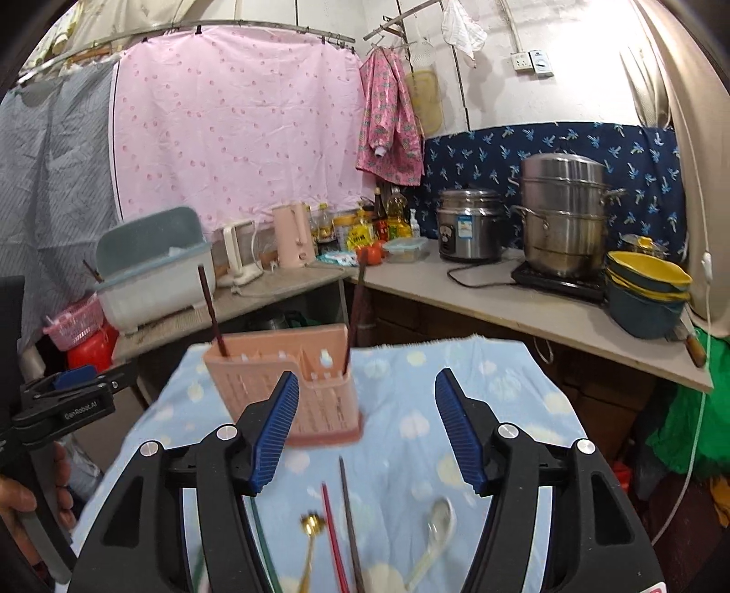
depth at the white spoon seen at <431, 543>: 8 in.
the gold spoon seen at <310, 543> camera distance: 8 in.
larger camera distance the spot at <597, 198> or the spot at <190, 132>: The spot at <190, 132>.
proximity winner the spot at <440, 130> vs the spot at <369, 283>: The spot at <369, 283>.
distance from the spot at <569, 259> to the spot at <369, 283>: 23 in.
